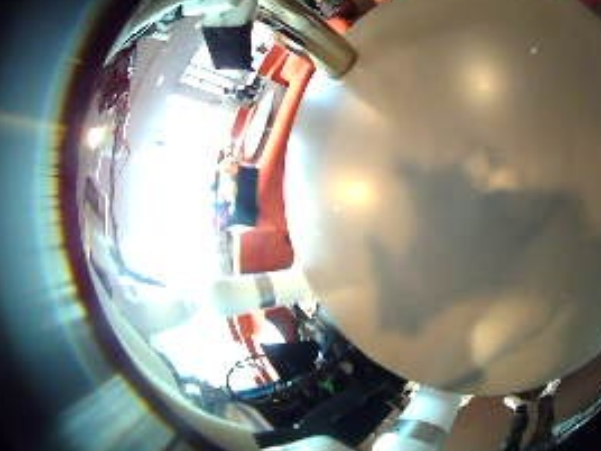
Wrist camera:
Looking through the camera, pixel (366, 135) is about 0.24 meters away.
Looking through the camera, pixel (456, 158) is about 0.12 meters away.
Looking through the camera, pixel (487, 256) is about 0.10 meters away.
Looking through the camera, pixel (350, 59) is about 0.26 meters away.
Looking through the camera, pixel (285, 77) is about 1.65 meters away.
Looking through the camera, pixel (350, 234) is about 0.28 meters away.
